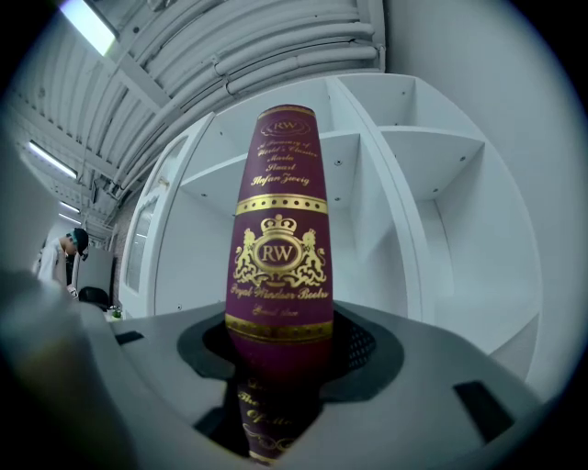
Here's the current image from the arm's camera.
which farther point (232,143) vs point (359,130): point (232,143)
camera-to-point (379,272) distance: 18 centimeters
farther from camera (point (386,328) vs point (243,143)): point (243,143)
lens-to-point (298,178) distance: 7 centimeters
estimated depth of point (364,164): 19 centimeters
point (386,328) to point (379,272) straight line: 15 centimeters
